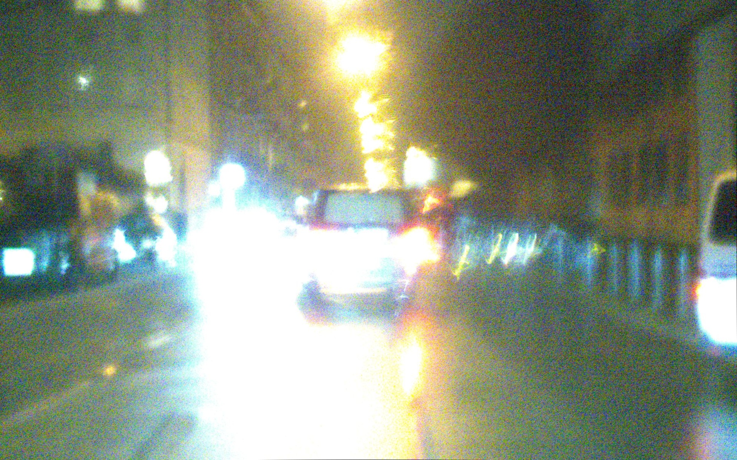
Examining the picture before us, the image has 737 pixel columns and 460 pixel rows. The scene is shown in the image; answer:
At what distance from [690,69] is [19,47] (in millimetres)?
25397

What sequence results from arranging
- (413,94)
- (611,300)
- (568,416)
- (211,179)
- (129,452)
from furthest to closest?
(211,179) > (413,94) > (611,300) > (568,416) > (129,452)

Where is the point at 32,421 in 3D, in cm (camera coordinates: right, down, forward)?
(-239, 140, 943)

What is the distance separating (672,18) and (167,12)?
19.4m

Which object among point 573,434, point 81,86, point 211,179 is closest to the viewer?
point 573,434

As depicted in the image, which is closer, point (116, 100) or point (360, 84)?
point (360, 84)

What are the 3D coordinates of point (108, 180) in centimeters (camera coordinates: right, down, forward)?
(-955, -166, 4863)

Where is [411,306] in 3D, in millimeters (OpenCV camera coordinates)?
(735, 1323, 21441)

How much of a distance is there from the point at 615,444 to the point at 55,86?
148 feet

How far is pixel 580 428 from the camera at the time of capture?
30.8 ft

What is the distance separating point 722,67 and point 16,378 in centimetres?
3552

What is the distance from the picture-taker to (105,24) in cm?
5023

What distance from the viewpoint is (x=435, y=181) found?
118 ft

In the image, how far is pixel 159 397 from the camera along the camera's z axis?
10.6 m

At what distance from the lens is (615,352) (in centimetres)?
1460

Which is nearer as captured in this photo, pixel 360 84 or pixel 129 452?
pixel 129 452

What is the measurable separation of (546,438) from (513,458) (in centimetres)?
88

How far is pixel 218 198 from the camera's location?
70940mm

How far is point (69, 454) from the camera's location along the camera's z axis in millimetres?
8185

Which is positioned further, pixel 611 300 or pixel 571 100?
pixel 571 100

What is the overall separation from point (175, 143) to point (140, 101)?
7.08 feet

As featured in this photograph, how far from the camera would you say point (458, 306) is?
2129cm

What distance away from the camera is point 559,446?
27.9 feet
